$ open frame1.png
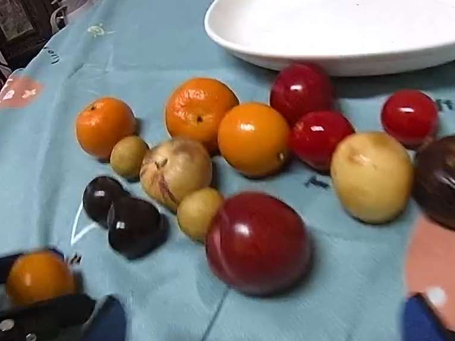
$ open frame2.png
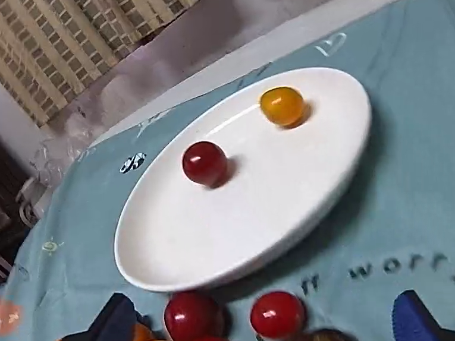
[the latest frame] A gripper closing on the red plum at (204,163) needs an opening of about four centimetres.
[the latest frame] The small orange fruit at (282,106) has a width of four centimetres.
